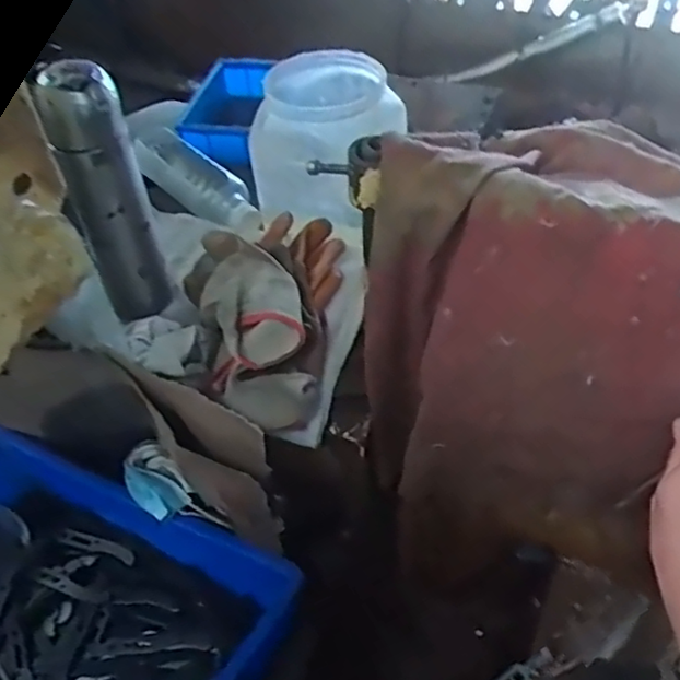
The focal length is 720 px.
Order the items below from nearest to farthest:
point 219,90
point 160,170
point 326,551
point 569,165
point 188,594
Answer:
point 569,165 < point 326,551 < point 188,594 < point 160,170 < point 219,90

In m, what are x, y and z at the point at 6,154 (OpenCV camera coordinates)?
(-0.204, -0.113, 0.438)

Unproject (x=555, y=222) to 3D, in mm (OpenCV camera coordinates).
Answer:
(148, -80, 491)

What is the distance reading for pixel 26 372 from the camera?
651 millimetres

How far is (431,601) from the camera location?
2.184ft

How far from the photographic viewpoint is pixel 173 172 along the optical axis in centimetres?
91.2

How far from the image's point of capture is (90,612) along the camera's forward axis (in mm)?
727

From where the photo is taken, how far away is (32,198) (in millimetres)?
471

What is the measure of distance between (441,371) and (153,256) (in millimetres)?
294

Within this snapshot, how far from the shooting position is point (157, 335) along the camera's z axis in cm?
62.4

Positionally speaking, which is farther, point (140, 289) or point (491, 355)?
point (140, 289)

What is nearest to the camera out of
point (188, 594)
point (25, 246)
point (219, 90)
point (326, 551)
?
point (25, 246)

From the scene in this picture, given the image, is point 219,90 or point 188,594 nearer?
point 188,594

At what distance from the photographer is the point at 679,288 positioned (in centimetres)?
46.0

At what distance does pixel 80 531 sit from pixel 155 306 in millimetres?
281

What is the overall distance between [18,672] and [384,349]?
48.4cm

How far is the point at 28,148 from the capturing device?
453 millimetres

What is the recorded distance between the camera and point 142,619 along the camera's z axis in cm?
73.0

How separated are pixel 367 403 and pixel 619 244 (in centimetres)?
24.2

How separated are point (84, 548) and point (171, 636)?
0.142 meters

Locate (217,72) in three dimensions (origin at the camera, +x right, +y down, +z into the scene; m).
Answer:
(-0.171, -0.371, 0.998)

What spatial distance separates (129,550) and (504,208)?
0.540 meters

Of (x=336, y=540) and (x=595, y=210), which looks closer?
(x=595, y=210)
